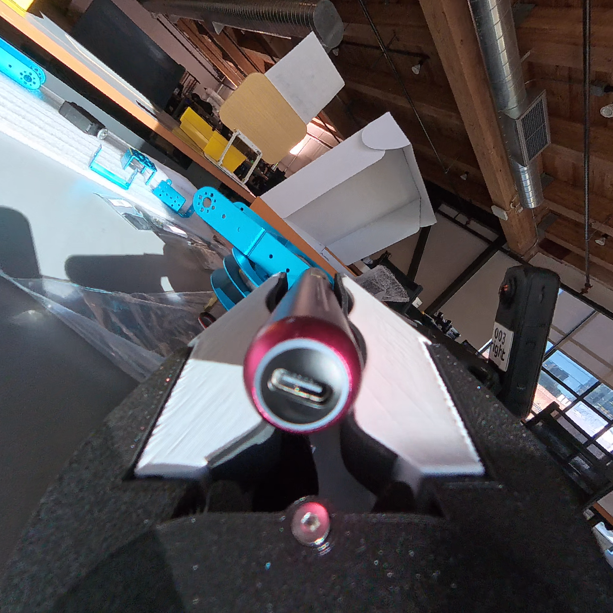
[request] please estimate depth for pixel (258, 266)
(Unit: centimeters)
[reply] 25.7
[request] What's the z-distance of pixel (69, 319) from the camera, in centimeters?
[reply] 19.0
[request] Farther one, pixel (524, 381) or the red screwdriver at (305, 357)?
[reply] pixel (524, 381)
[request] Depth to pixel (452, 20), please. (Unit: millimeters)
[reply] 2760
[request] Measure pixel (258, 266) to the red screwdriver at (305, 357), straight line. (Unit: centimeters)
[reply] 20.5
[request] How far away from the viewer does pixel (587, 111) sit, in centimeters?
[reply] 259.0
